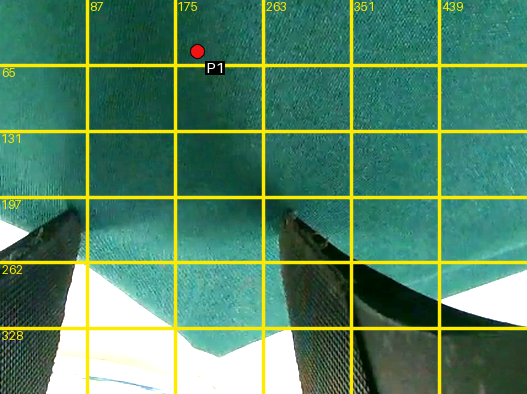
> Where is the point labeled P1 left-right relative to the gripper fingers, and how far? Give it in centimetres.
Right by 0.6 centimetres.
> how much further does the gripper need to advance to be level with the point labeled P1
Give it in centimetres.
0.7 centimetres.
